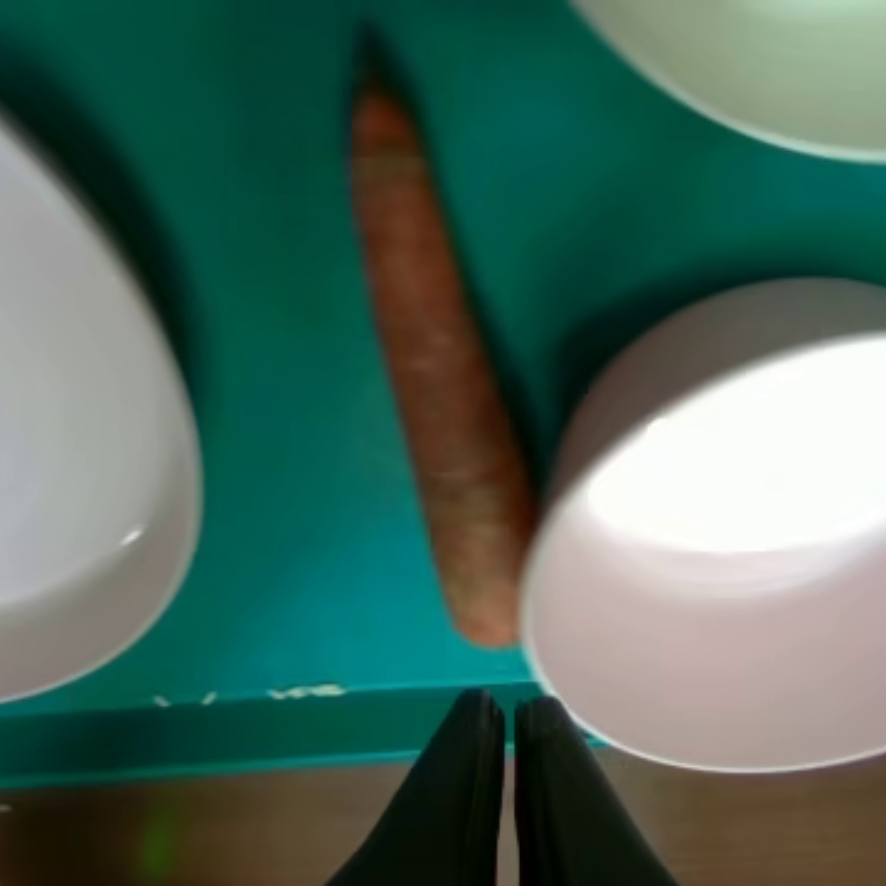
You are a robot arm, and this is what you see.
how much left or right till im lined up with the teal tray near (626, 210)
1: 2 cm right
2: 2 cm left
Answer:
1: 2 cm right
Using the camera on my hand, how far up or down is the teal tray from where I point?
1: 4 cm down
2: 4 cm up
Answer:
2: 4 cm up
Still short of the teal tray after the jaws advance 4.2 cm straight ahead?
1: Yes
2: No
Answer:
1: Yes
